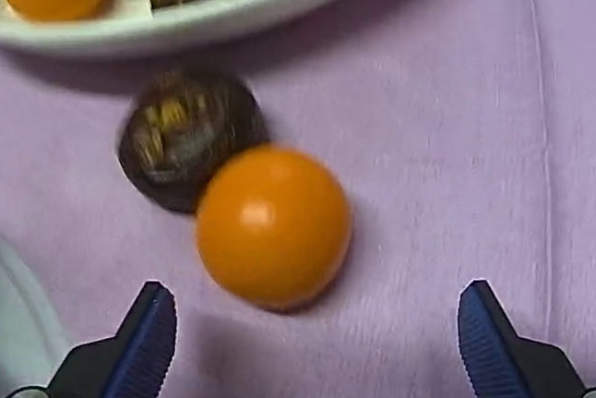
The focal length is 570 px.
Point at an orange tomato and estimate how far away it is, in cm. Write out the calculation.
Pixel: (272, 226)
Opposite edges: (238, 297), (309, 155)
Apparent size = √((309 − 238)² + (297 − 155)²) = 159 px
Actual size ≈ 3.8 cm
Depth = focal length × actual size ÷ apparent size = 570 × 3.8 ÷ 159 = 13.6 cm
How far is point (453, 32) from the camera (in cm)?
19.3
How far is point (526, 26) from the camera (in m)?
0.190
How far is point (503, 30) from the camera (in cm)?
19.0
